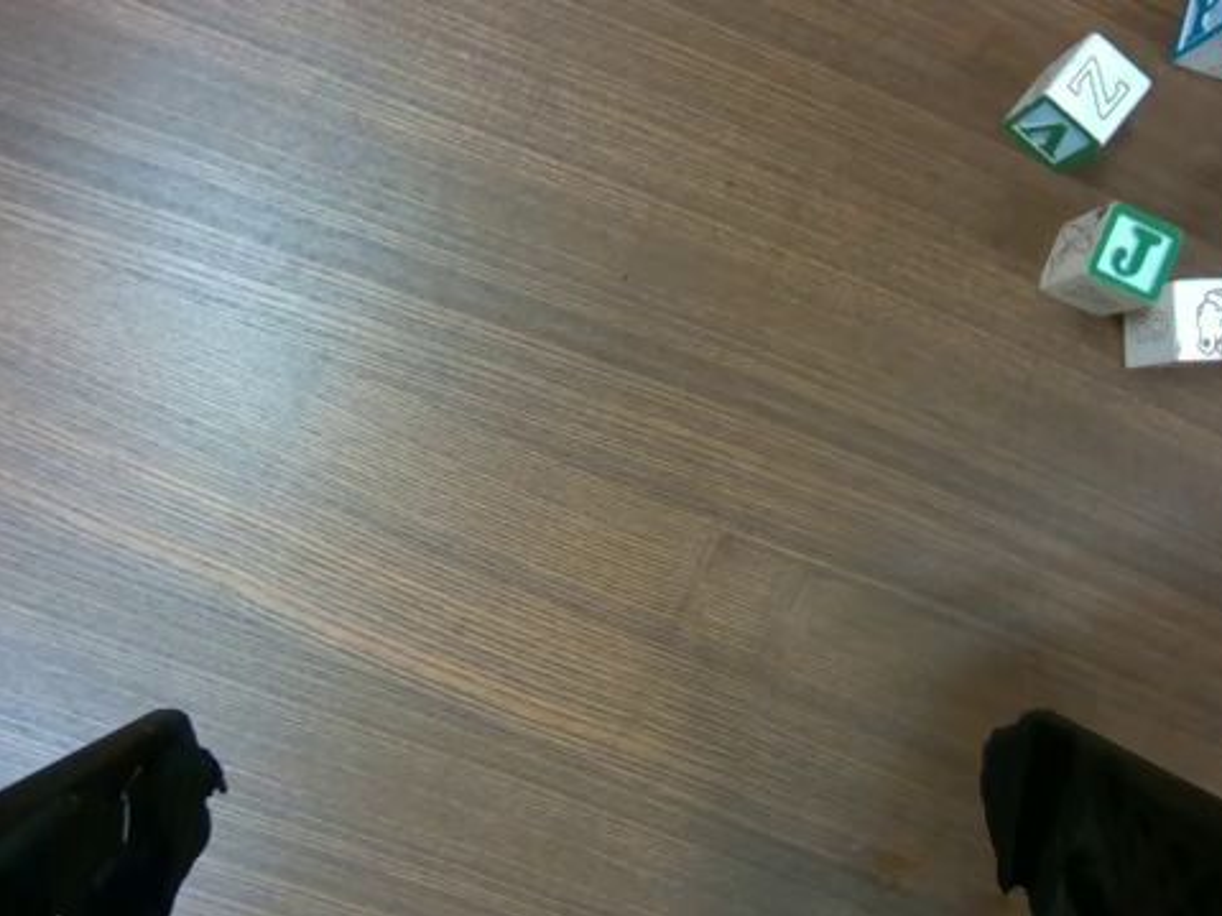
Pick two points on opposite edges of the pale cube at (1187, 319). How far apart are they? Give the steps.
Actual size ≈ 3.1 cm
Endpoints: (1184, 280), (1191, 362)
Size in pixels = √((1191 − 1184)² + (362 − 280)²) = 82 px
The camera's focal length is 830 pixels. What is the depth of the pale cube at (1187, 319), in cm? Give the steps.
Distance from the camera = focal length × actual size ÷ size in pixels = 830 × 3.1 ÷ 82 = 31.4 cm
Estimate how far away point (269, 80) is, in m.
0.311
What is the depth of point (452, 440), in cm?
31.7
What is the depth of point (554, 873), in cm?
32.1
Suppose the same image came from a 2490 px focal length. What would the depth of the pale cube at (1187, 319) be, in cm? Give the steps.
Distance from the camera = focal length × actual size ÷ size in pixels = 2490 × 3.1 ÷ 82 = 94.1 cm
